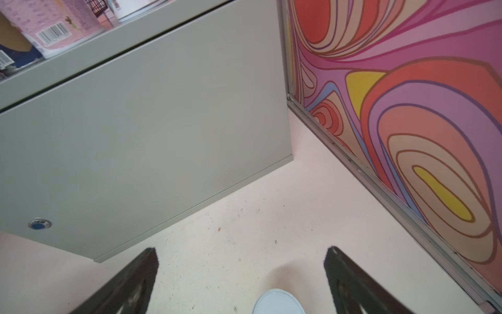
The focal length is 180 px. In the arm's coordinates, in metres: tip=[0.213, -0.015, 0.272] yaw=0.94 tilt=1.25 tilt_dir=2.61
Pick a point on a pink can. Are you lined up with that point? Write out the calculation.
Pink can: pixel (56, 24)
Where the gripper would land if lowered straight down: (282, 303)
Offset right in the picture ≈ -0.162 m
Offset up in the picture ≈ 0.190 m
Picture right, in the arm's axes = (cos(yaw), sin(yaw)) = (cos(0.94), sin(0.94)) = (0.590, 0.808)
Picture up, in the arm's axes = (-sin(yaw), cos(yaw)) = (-0.808, 0.590)
Move = offset right × picture right + offset up × picture up = -0.162 × (0.590, 0.808) + 0.190 × (-0.808, 0.590) = (-0.249, -0.019) m
Goal = tip + move = (0.213, -0.015) + (-0.249, -0.019) = (-0.036, -0.034) m
Distance to move = √((-0.249)² + (-0.019)²) = 0.250 m
Lined up (within 0.02 m)? 0.250 ≥ 0.02, so no
